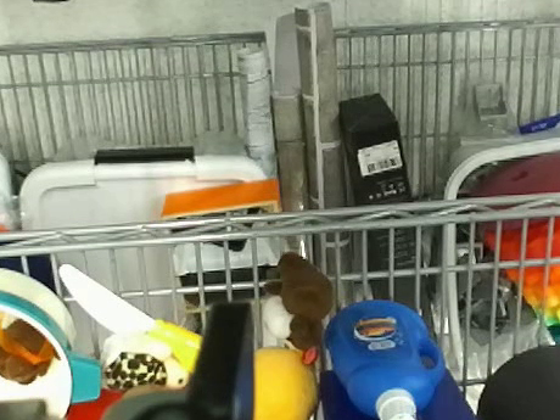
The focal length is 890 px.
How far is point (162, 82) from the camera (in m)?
1.217
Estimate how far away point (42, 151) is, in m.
1.245
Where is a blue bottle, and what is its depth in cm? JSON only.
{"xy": [386, 359], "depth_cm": 59.6}
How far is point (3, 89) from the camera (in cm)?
120.4
